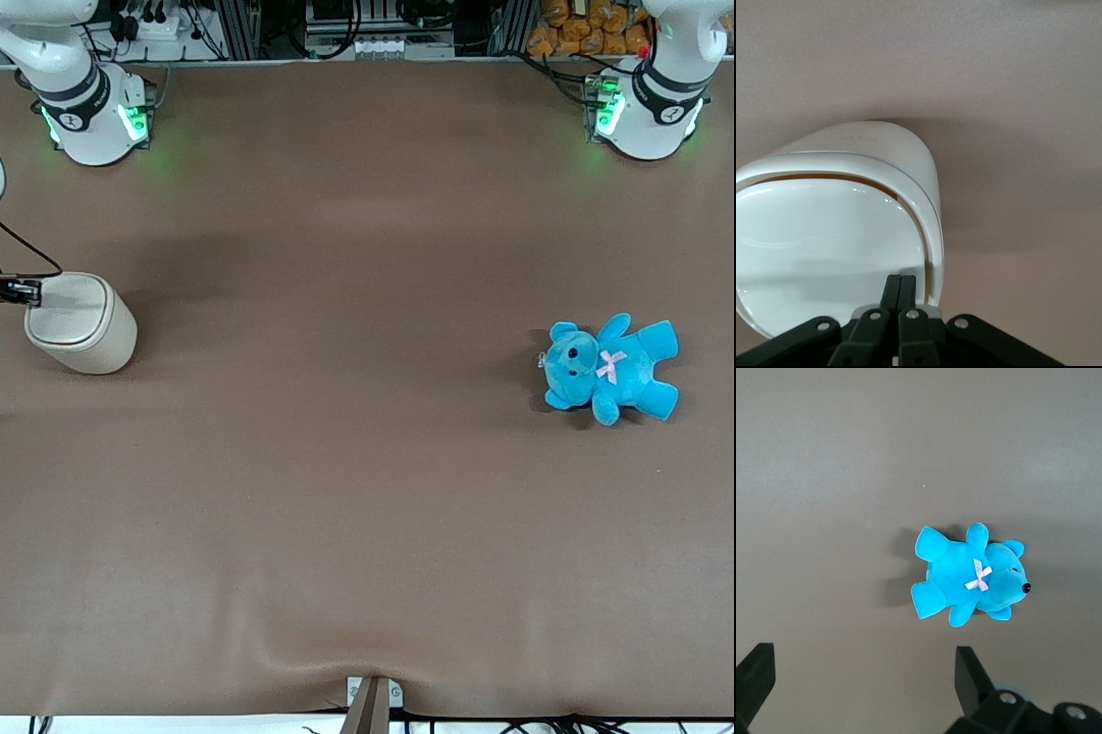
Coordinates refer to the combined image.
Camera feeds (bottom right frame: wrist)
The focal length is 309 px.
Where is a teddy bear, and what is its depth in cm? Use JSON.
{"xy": [970, 574], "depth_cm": 50.3}
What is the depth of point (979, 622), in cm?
55.9
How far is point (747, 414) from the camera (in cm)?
51.4
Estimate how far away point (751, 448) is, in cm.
52.4
